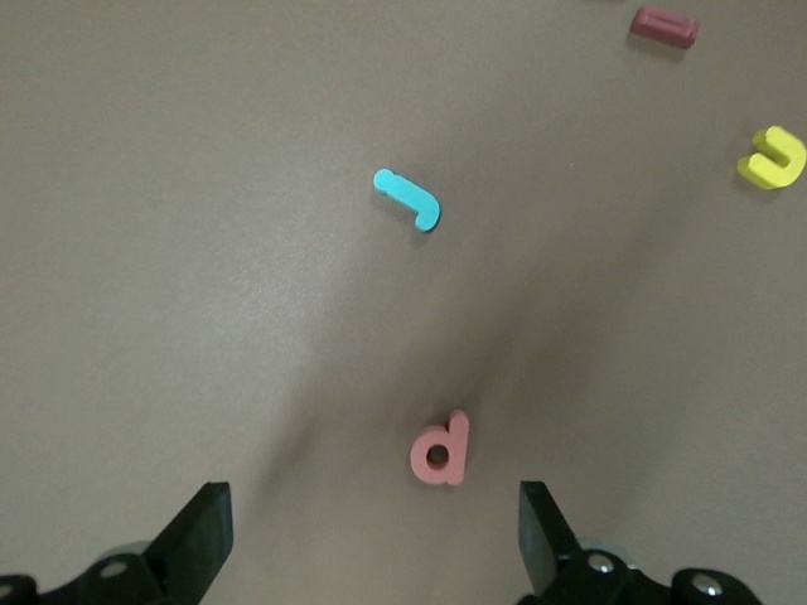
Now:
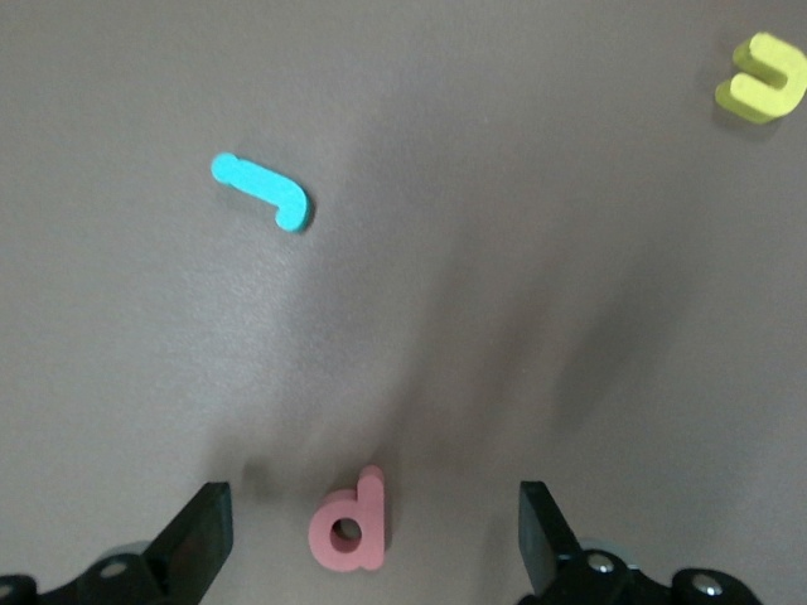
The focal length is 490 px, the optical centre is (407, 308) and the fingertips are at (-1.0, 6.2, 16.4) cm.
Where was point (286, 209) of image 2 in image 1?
[424, 214]
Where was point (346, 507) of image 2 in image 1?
[440, 436]
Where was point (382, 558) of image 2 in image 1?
[462, 477]
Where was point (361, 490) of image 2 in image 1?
[452, 425]
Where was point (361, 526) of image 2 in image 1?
[449, 451]
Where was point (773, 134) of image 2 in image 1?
[776, 198]
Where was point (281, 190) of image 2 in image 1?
[423, 201]
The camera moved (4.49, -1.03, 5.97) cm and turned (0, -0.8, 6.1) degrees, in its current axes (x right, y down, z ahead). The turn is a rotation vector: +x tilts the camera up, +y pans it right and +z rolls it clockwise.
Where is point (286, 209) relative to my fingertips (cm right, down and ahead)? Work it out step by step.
Same point in image 1: (424, 214)
Lens distortion: small
With the camera's turn undone = (424, 214) rotated by (0, 0.8, -6.1) degrees = (421, 212)
Parallax in x = 421 - 286 = 135 px
Pixels from centre = 421 - 407 = 14 px
Depth = (focal length * move right - pixels from centre * move ahead) / parallax = (490 * 4.49 - 14 * 5.97) / 135 = (2200.1 - 83.58) / 135 = 2116.52 / 135 = 15.7 cm
Right of the camera = (x - centre x) * depth / focal length = (286 - 407) * 15.7 / 490 = -3.9 cm
Down from the camera = (y - centre y) * depth / focal length = (209 - 308) * 15.7 / 490 = -3.2 cm
From the fingertips = (right, down, depth) - fingertips = (-3.9, -3.2, 15.7) - (-1.0, 6.2, 16.4) = (-2.9, -9.4, -0.7) cm
Would closing now pinch that exact spot? no
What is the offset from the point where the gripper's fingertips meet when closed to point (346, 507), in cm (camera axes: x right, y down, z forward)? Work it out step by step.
Same point in image 1: (440, 436)
Lens distortion: small
With the camera's turn undone = (440, 436) rotated by (0, 0.8, -6.1) degrees = (460, 432)
Parallax in x = 460 - 346 = 114 px
Pixels from centre = 460 - 407 = 53 px
Depth = (focal length * move right - pixels from centre * move ahead) / parallax = (490 * 4.49 - 53 * 5.97) / 114 = (2200.1 - 316.41) / 114 = 1883.69 / 114 = 16.5 cm
Right of the camera = (x - centre x) * depth / focal length = (346 - 407) * 16.5 / 490 = -2.1 cm
Down from the camera = (y - centre y) * depth / focal length = (507 - 308) * 16.5 / 490 = 6.7 cm
From the fingertips = (right, down, depth) - fingertips = (-2.1, 6.7, 16.5) - (-1.0, 6.2, 16.4) = (-1.1, 0.5, 0.1) cm
Would closing now pinch that exact spot? yes
